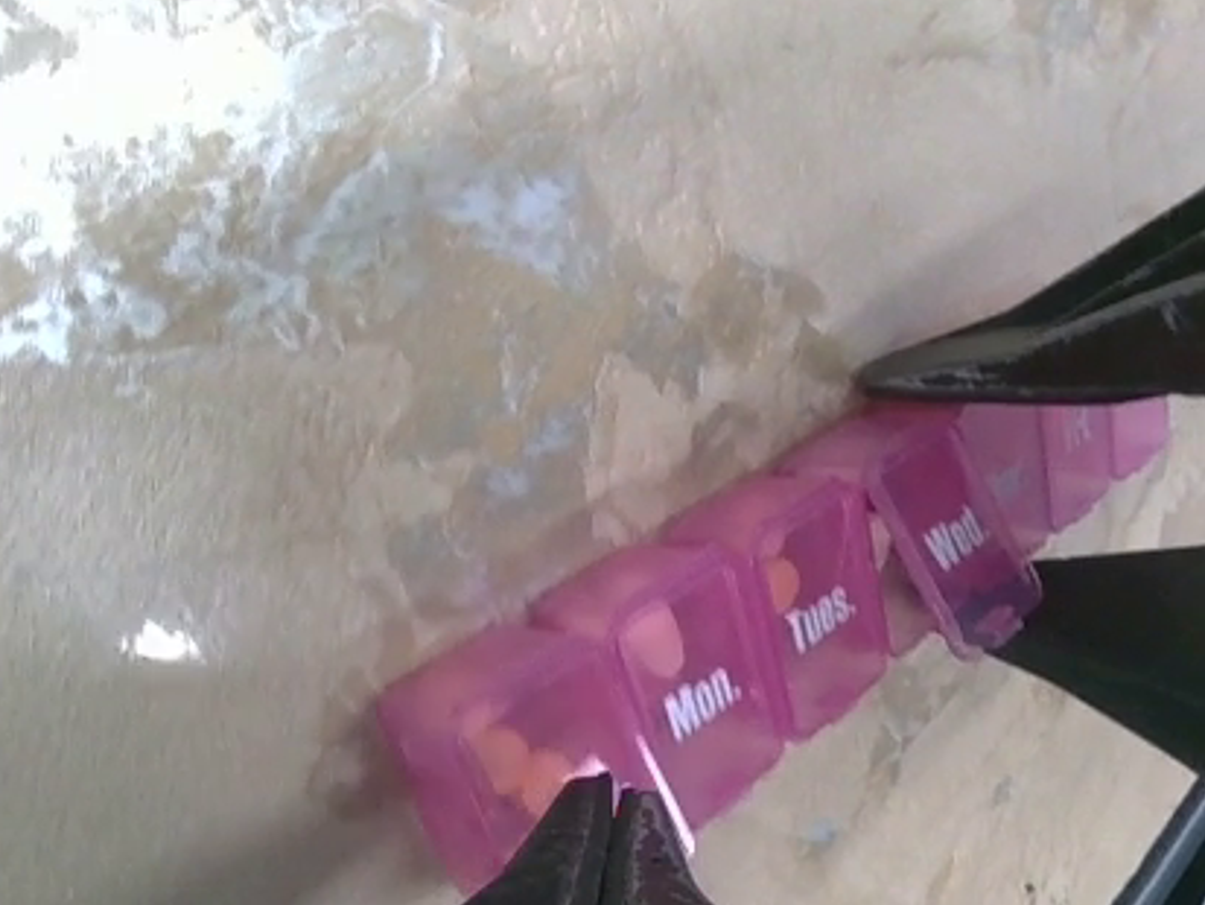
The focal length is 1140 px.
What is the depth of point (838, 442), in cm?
20.5
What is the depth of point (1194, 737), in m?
0.18
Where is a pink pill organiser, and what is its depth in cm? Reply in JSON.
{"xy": [795, 532], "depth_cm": 18.2}
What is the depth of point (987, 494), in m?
0.21
